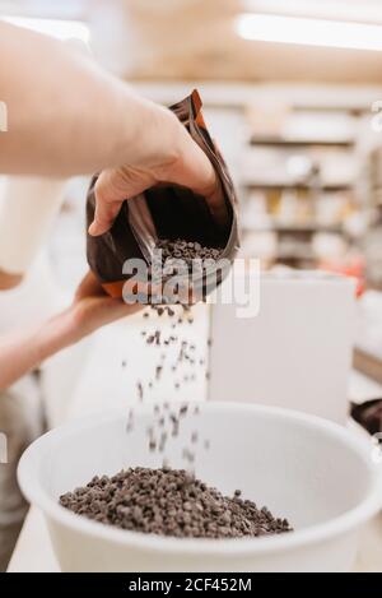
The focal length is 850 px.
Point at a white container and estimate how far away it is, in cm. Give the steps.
Position in the image: (288, 344)
Opposite edges: (208, 392), (354, 306)
Size in pixels = √((354 − 208)² + (392 − 306)²) = 169 px
Real size ≈ 22.6 cm
Depth = focal length × real size / size in pixels = 850 × 22.6 / 169 = 113.7 cm
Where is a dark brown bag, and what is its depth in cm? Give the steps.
Position in the image: (163, 213)
Opposite edges: (99, 279), (219, 154)
Size in pixels = √((219 − 99)² + (279 − 154)²) = 173 px
Real size ≈ 19.4 cm
Depth = focal length × real size / size in pixels = 850 × 19.4 / 173 = 95.3 cm
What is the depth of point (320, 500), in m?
0.905
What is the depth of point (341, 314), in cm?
113.5
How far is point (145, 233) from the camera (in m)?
0.953
